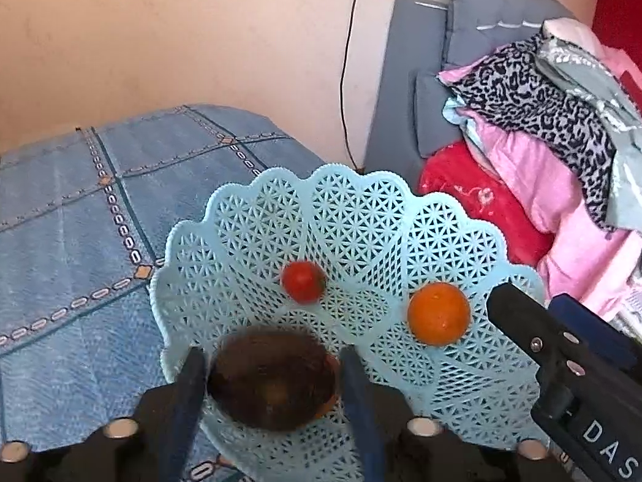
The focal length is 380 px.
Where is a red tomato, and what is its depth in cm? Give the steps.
Location: (302, 280)
Opposite edges: (280, 283), (325, 283)
Span in the image = 325 - 280 = 45 px
True span ≈ 2.7 cm
Distance = focal length × true span / span in the image = 380 × 2.7 / 45 = 22.8 cm
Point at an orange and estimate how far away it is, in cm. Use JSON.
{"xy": [438, 313], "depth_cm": 19.5}
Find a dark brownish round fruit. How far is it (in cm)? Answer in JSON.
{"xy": [272, 384], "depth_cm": 10.4}
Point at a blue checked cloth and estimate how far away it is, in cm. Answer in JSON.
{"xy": [0, 284], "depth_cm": 22.3}
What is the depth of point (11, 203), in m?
0.291
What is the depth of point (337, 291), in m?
0.241
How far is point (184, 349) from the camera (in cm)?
15.1
